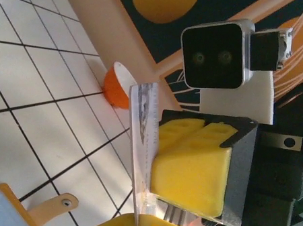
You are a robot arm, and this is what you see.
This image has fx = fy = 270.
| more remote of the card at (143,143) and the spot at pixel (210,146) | spot at pixel (210,146) |
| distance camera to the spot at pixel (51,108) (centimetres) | 39 |
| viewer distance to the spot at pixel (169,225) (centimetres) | 8 |
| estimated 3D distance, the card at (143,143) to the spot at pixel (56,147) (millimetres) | 279 |
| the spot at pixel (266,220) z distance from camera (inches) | 6 |
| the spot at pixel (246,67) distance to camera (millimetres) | 175 |
